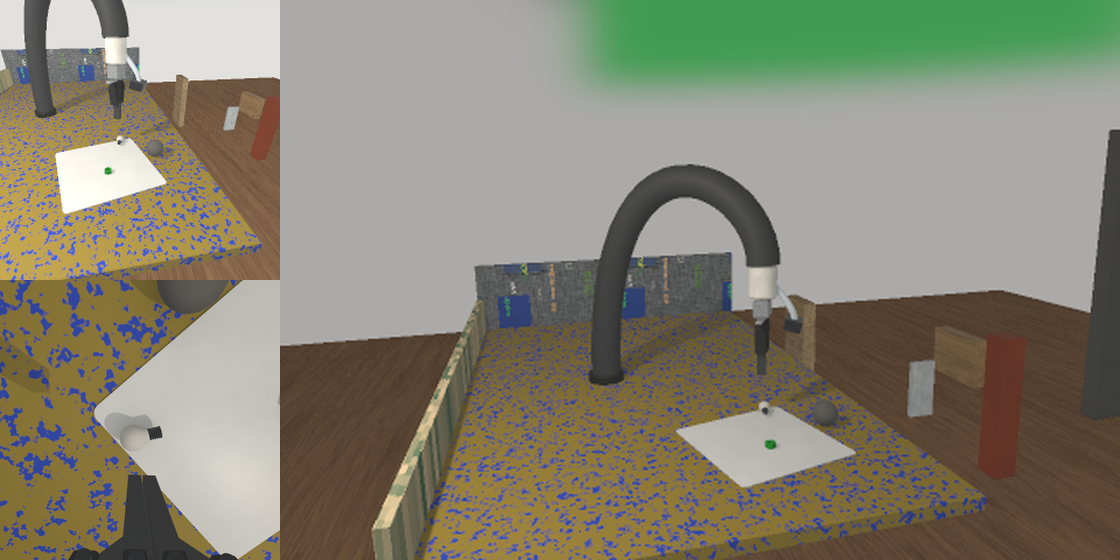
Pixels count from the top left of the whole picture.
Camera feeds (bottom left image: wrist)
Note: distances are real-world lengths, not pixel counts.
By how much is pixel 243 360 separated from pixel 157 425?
100mm

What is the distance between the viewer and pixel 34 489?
0.629 ft

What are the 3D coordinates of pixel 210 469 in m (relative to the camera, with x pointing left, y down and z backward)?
(-0.075, 0.053, -0.210)

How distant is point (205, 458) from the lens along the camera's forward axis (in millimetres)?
207

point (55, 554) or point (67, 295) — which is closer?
point (67, 295)

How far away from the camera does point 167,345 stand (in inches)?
6.98

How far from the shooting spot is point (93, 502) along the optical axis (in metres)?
0.203

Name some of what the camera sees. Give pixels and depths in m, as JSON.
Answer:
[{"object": "bulb", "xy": [138, 436], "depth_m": 0.168}]

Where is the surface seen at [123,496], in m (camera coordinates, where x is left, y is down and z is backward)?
(0.018, 0.083, -0.206)

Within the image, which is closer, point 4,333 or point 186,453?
point 4,333

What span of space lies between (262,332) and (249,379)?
0.043m

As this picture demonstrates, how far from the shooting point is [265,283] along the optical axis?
175 mm

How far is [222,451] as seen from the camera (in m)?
0.207

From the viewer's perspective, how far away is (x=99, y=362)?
0.172 meters

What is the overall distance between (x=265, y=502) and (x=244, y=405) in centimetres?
11.9

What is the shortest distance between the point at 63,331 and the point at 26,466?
0.135m

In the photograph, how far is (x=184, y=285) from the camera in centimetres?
12.8
